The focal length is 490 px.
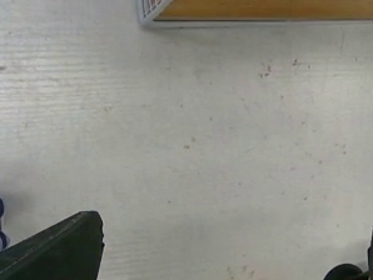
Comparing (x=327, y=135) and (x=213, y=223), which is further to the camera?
(x=327, y=135)

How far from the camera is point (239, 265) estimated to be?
0.36 m

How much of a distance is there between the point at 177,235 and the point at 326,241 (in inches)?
4.88

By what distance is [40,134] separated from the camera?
1.060 ft

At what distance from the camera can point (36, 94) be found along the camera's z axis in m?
0.32

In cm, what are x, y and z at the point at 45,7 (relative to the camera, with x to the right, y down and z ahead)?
(-8.6, -8.2, 32.4)

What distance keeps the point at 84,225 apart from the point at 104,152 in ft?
0.65

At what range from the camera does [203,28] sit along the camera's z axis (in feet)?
1.15

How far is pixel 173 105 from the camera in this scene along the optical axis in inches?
13.65

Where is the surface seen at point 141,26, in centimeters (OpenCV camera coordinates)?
(-2.9, -7.5, 34.0)

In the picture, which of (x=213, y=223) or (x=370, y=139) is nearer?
(x=213, y=223)

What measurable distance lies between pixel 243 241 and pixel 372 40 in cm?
19.5

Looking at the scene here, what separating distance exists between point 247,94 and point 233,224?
0.316ft

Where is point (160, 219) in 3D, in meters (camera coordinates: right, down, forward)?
(-0.017, 0.055, 0.345)

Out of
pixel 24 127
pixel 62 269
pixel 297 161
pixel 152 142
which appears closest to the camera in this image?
pixel 62 269

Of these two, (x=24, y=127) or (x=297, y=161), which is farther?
(x=297, y=161)

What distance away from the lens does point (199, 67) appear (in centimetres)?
35.2

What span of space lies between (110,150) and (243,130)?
0.315 ft

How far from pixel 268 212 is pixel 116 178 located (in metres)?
0.12

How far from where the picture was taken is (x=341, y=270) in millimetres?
384

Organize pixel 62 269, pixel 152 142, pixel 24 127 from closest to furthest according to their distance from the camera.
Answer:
pixel 62 269, pixel 24 127, pixel 152 142

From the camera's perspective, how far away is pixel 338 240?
1.264ft

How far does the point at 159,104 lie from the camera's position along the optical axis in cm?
34.4
